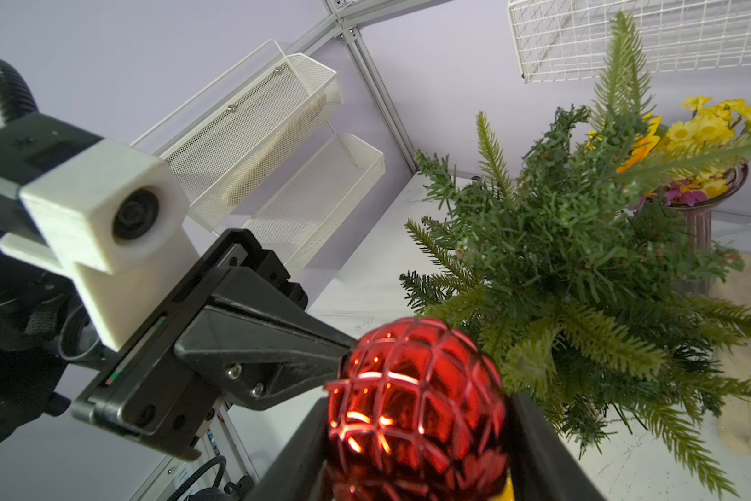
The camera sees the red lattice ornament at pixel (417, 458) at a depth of 3.0 in.
